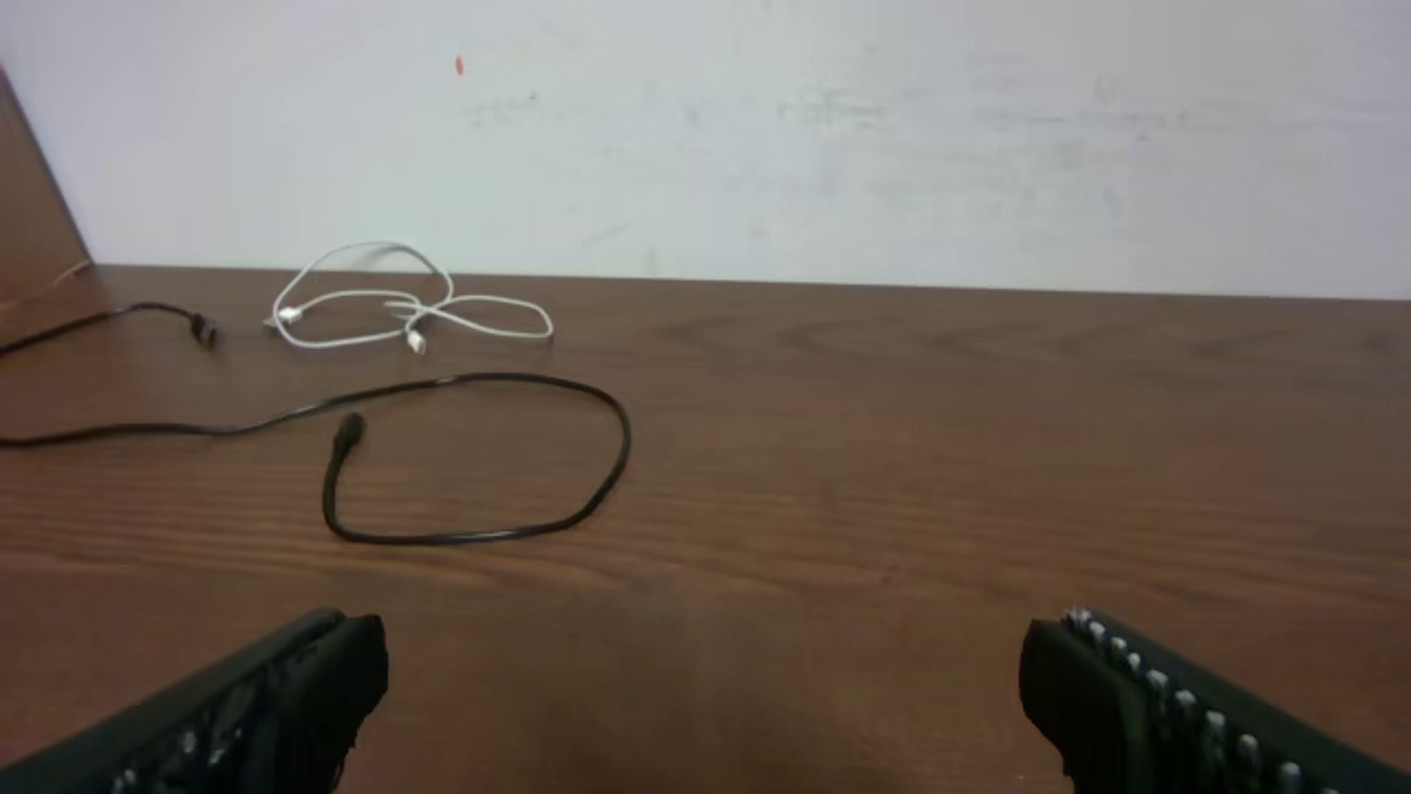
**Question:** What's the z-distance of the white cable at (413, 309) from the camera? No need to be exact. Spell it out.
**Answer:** five hundred fifty-one millimetres

